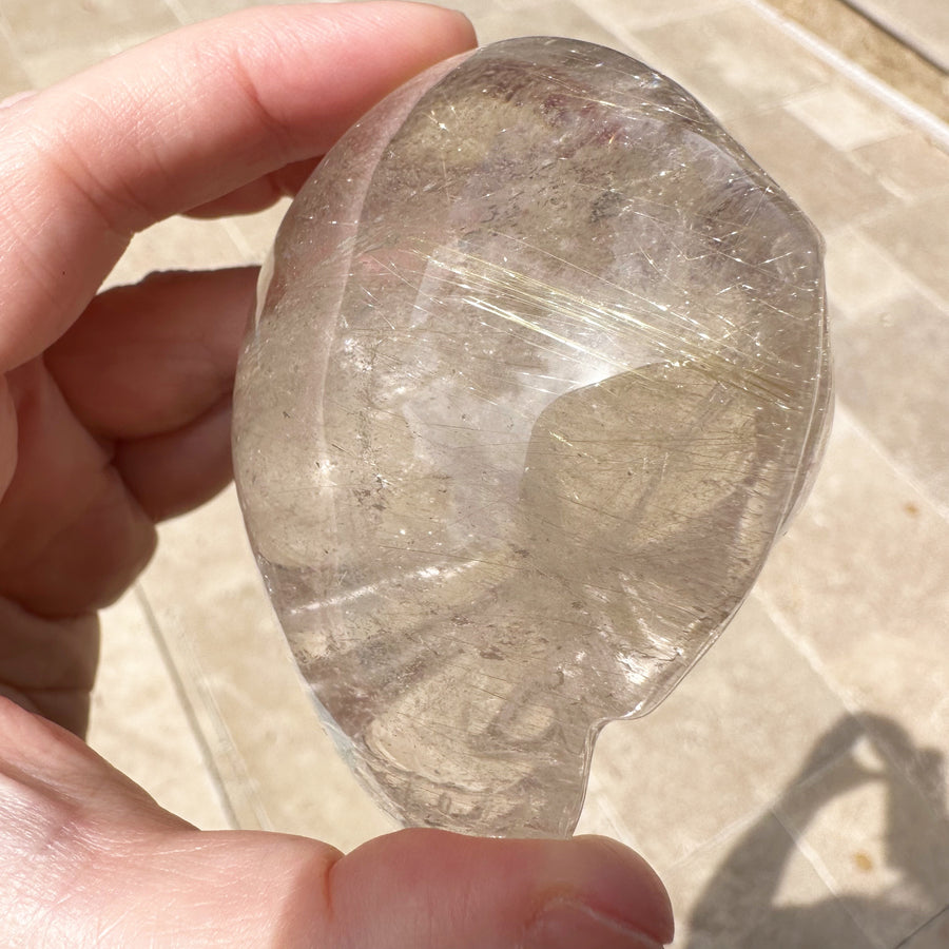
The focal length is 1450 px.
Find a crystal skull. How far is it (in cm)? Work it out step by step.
Position in the image: (525, 423)
Endpoints: (437, 821), (601, 50)
Span in the image = sqrt((601 - 437)^2 + (821 - 50)^2) = 788 px
Actual span: about 7.2 cm
Distance from the camera = focal length * actual span / span in the image = 1450 * 7.2 / 788 = 13.2 cm
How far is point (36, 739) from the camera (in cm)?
13.5
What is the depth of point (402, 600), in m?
0.134
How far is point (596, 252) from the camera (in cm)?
13.1
